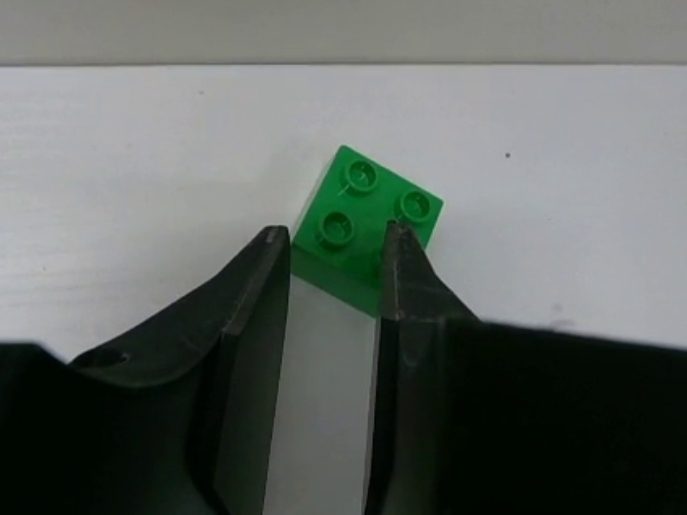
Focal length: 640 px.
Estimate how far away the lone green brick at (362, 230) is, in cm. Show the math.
Actual size ≈ 3.4 cm
Edges: (328, 292), (395, 174)
Apparent size = √((395 - 328)² + (292 - 174)²) = 136 px
Depth = focal length × actual size / apparent size = 640 × 3.4 / 136 = 16.0 cm
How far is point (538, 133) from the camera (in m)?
0.21
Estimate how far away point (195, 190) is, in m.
0.17
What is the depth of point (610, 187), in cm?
20.9
